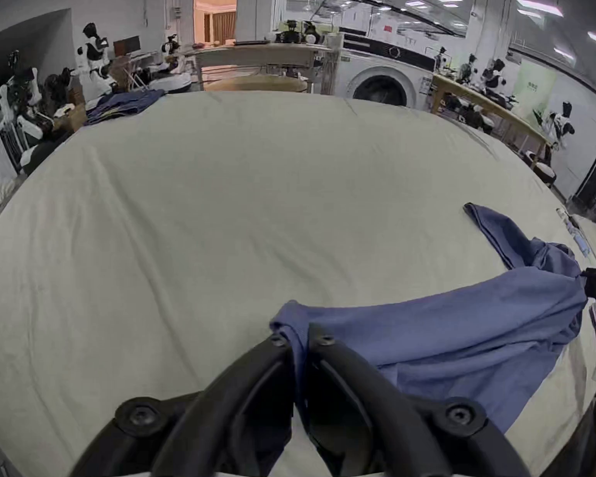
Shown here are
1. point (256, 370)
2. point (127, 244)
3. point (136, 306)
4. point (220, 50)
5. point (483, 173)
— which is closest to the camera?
point (256, 370)

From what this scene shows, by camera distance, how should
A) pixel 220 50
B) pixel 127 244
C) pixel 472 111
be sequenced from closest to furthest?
pixel 127 244 < pixel 220 50 < pixel 472 111

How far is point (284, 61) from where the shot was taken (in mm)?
1013

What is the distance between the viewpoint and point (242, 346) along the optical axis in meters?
0.17

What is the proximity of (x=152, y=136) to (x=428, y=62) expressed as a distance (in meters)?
1.41

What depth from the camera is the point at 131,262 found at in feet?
0.65

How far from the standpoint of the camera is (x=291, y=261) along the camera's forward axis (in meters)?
0.23

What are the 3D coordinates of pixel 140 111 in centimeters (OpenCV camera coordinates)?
(-50.7, -39.9, 50.5)

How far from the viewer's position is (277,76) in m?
1.53

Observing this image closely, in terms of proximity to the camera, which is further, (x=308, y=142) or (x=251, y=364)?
(x=308, y=142)

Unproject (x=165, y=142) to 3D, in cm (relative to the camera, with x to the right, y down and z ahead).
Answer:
(-27.3, -19.6, 37.3)

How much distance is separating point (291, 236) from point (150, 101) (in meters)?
0.76

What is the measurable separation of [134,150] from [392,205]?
495 millimetres

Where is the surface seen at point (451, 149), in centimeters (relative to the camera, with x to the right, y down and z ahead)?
(44.4, -25.2, 49.9)

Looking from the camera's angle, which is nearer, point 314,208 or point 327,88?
point 314,208

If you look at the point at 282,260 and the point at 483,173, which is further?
the point at 483,173

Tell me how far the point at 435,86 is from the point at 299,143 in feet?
4.29

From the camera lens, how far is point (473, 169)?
1.433 ft

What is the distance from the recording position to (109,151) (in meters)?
0.35

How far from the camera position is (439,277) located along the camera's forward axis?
8.83 inches

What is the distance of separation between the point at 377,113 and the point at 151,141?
655mm

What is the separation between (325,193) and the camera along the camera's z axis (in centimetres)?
30.1

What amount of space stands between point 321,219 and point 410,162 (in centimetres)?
27.8
